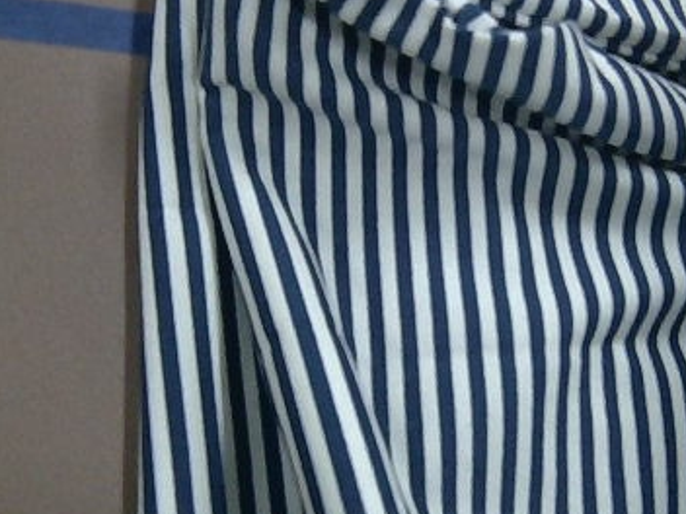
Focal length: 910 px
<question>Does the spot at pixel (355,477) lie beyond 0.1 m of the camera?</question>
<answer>Yes.</answer>
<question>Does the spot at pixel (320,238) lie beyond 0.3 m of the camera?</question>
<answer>No.</answer>
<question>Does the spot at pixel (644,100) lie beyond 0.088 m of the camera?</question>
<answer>Yes.</answer>
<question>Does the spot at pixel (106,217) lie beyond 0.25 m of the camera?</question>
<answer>No.</answer>
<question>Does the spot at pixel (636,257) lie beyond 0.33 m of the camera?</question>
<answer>No.</answer>
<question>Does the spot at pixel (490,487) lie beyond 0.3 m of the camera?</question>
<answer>No.</answer>
